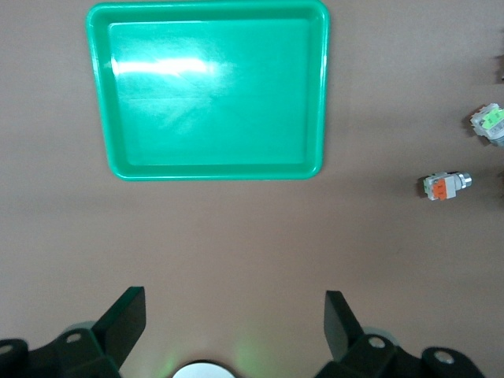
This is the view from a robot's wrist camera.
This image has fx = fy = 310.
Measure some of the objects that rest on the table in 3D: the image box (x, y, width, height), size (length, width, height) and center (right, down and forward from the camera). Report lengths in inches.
1. small electrical switch component: [424, 172, 48, 29], [2.7, 1.6, 1.2], [12.4, -0.4, 19.3] in

